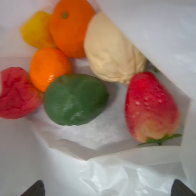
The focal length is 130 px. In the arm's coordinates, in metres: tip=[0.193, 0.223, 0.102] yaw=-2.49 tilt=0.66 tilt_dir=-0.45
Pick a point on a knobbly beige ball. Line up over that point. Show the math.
Knobbly beige ball: pixel (112, 52)
Where the gripper would land: (125, 162)
Error right in the picture ≈ -0.005 m
Error up in the picture ≈ 0.116 m
Picture right, in the arm's axes = (cos(yaw), sin(yaw)) = (cos(-2.49), sin(-2.49)) = (-0.795, -0.606)
Picture up, in the arm's axes = (-sin(yaw), cos(yaw)) = (0.606, -0.795)
Move = error right × picture right + error up × picture up = -0.005 × (-0.795, -0.606) + 0.116 × (0.606, -0.795) = (0.074, -0.089) m
Target = tip + move = (0.193, 0.223) + (0.074, -0.089) = (0.267, 0.134) m
Length of the move = √(0.074² + (-0.089)²) = 0.116 m
Already lined up (within 0.02 m)? 0.116 ≥ 0.02, so no
